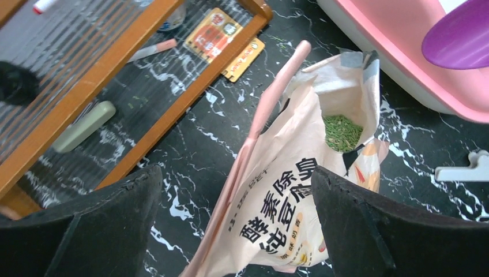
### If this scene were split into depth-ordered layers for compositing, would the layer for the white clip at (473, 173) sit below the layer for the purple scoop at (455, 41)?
Yes.

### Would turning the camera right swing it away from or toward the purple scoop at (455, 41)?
Toward.

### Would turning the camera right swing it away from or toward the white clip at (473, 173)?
Toward.

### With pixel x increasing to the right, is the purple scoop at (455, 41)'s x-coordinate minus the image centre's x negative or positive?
Positive.

